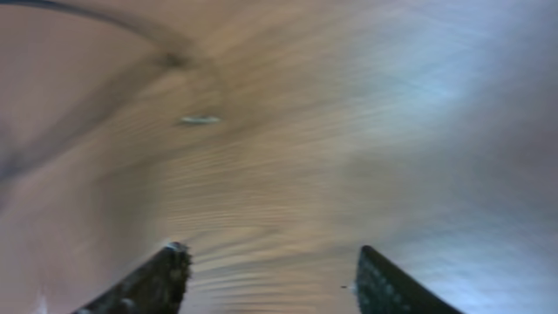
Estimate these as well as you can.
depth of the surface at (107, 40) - 319mm
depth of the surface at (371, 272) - 80mm
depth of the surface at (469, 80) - 144mm
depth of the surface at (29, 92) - 480mm
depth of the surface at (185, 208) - 295mm
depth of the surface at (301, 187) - 212mm
